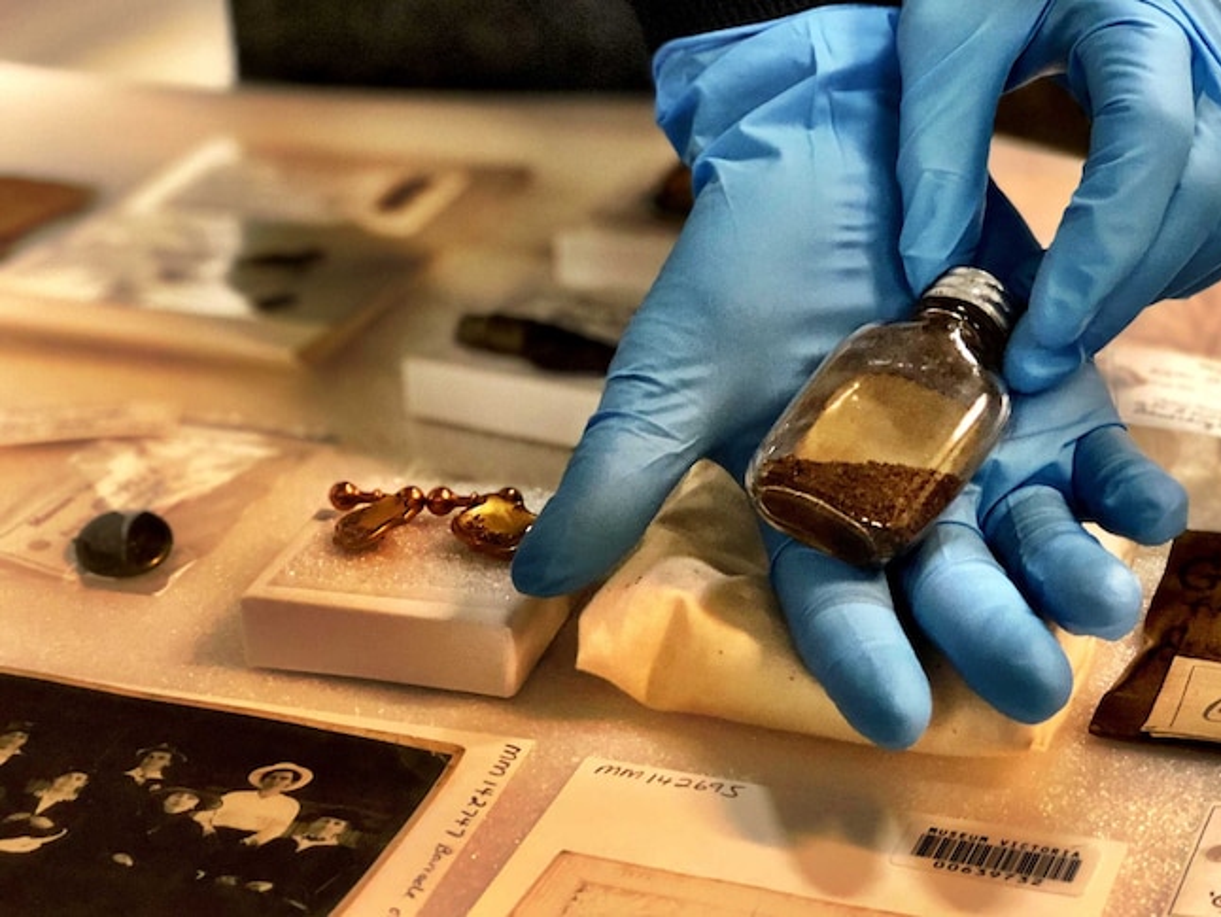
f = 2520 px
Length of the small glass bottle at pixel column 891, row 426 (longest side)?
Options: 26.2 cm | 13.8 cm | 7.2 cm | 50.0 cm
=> 7.2 cm
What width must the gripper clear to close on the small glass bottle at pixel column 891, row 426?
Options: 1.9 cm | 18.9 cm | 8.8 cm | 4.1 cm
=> 4.1 cm
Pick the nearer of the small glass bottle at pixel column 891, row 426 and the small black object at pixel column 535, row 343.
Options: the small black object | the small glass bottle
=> the small glass bottle
